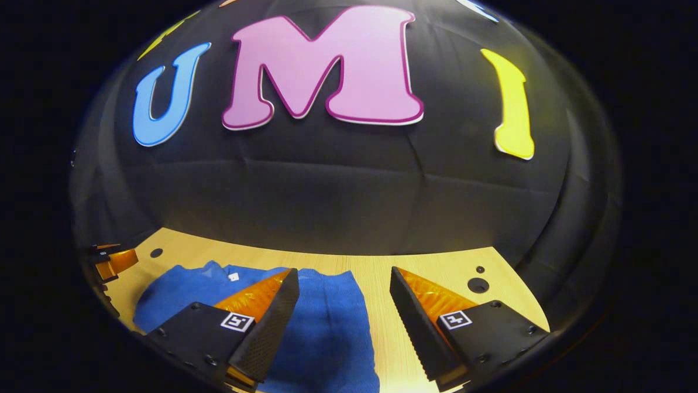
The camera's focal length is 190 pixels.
distance from camera to the point at (463, 148)?
Answer:
282 mm
Which is at less depth: the point at (198, 200) or the point at (350, 142)?
Answer:
the point at (350, 142)
What's the spatial distance between the point at (245, 91) and the point at (304, 276)?
Answer:
417 mm
What distance separates the point at (257, 261) from the camera?
Answer:
377 mm
From this vantage point, how far off is the point at (460, 114)?
Answer:
251 mm
Hey, which is nearer the camera, the point at (304, 276) or the point at (245, 91)?
Answer:
the point at (245, 91)
If you stretched a string from the point at (257, 261) straight to the point at (350, 142), how long would it be?
Answer:
356 mm
